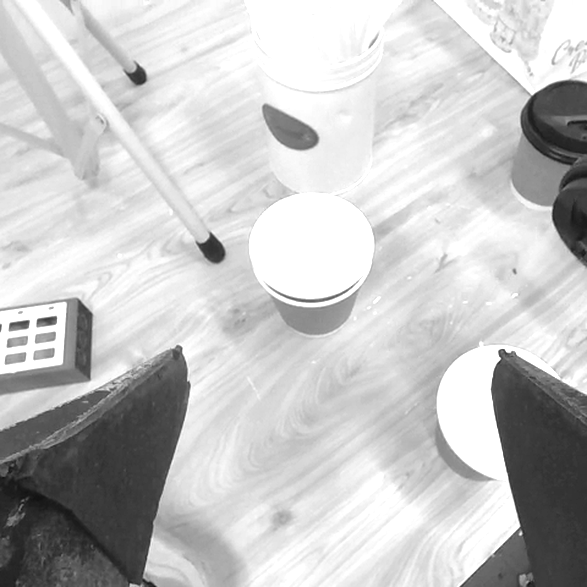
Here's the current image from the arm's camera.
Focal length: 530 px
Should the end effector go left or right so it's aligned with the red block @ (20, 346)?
left
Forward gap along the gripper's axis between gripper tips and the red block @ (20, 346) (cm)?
15.0
